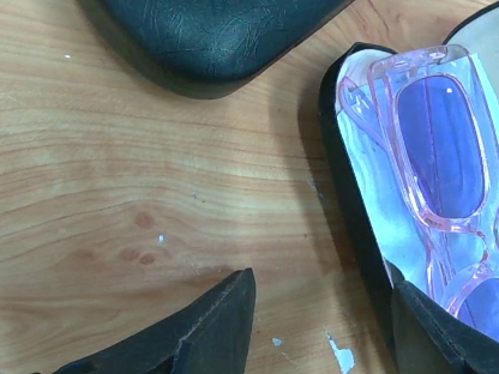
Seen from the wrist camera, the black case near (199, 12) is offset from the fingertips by 31 mm left.
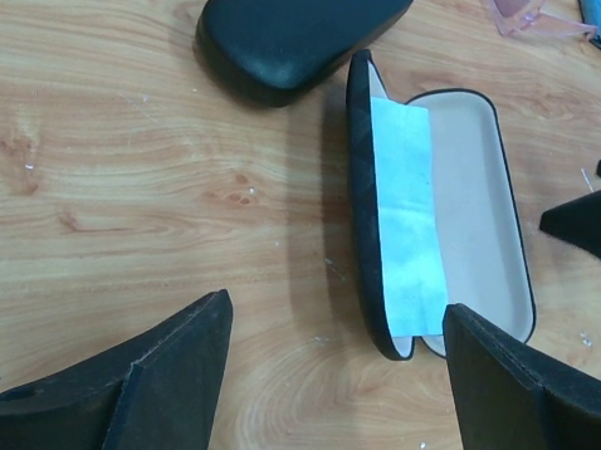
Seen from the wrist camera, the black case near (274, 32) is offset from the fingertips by 32 mm left.
